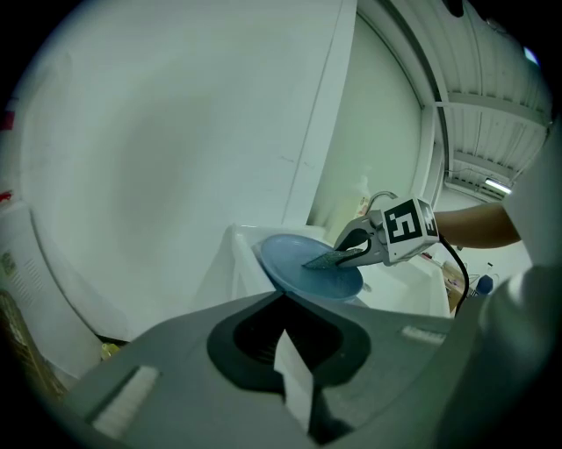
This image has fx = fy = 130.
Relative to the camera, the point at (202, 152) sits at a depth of twenty-five centimetres.
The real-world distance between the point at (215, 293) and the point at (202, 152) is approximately forty-four centimetres.
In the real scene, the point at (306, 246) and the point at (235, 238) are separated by twenty centimetres, point to point.
